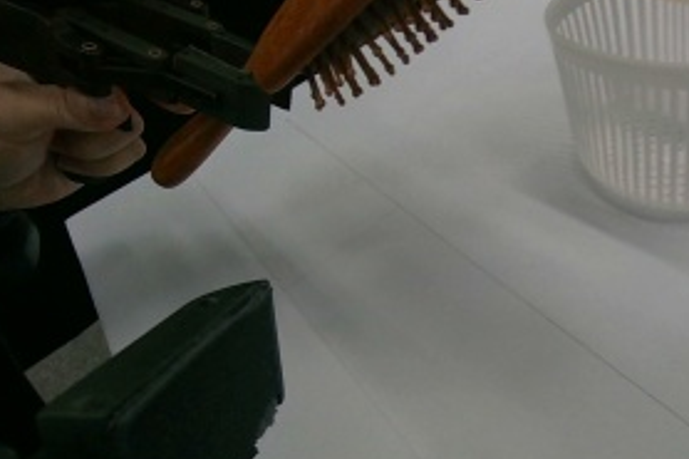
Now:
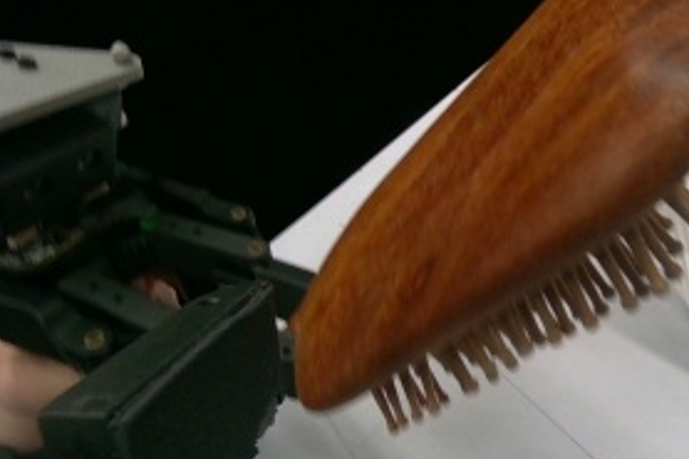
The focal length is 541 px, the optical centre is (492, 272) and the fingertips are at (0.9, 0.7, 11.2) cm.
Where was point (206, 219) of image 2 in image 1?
[170, 1]
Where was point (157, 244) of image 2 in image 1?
[130, 7]
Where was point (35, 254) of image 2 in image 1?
out of view
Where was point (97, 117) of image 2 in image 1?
out of view
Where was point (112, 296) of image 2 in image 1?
[99, 27]
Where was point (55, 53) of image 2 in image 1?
out of view
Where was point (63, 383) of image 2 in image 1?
[45, 109]
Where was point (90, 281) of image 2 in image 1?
[79, 15]
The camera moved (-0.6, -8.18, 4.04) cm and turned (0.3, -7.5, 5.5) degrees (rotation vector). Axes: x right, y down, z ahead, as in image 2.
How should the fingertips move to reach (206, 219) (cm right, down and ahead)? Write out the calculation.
Same point in image 1: (170, 1)
Lens distortion: small
Corrected for the turn = (170, 1) rotated by (-0.3, 7.5, -5.5) degrees = (238, 49)
Shift in y = 49 − 219 = -170 px
Pixels from centre = 49 − 272 = -223 px
Depth = (focal length × move down − pixels from centre × move ahead) / shift = (541 × (-8.18) − (-223) × 4.04) / (-170) = (-4425.38 − (-900.92)) / (-170) = -3524.46 / (-170) = 20.7 cm
Right of the camera = (x − centre x) × depth / focal length = (206 − 492) × 20.7 / 541 = -10.9 cm
Down from the camera = (y − centre y) × depth / focal length = (219 − 272) × 20.7 / 541 = -2.0 cm
From the fingertips = (right, down, depth) − fingertips = (-10.9, -2.0, 20.7) − (0.9, 0.7, 11.2) = (-11.8, -2.7, 9.5) cm
Is that point where the fingertips would close? no
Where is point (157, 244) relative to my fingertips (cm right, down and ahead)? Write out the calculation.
Same point in image 1: (130, 7)
Lens distortion: small
Corrected for the turn = (130, 7) rotated by (-0.3, 7.5, -5.5) degrees = (204, 60)
Shift in y = 60 − 244 = -184 px
Pixels from centre = 60 − 272 = -212 px
Depth = (focal length × move down − pixels from centre × move ahead) / shift = (541 × (-8.18) − (-212) × 4.04) / (-184) = (-4425.38 − (-856.48)) / (-184) = -3568.9 / (-184) = 19.4 cm
Right of the camera = (x − centre x) × depth / focal length = (157 − 492) × 19.4 / 541 = -12.0 cm
Down from the camera = (y − centre y) × depth / focal length = (244 − 272) × 19.4 / 541 = -1.0 cm
From the fingertips = (right, down, depth) − fingertips = (-12.0, -1.0, 19.4) − (0.9, 0.7, 11.2) = (-12.9, -1.7, 8.2) cm
Is that point where the fingertips would close? no
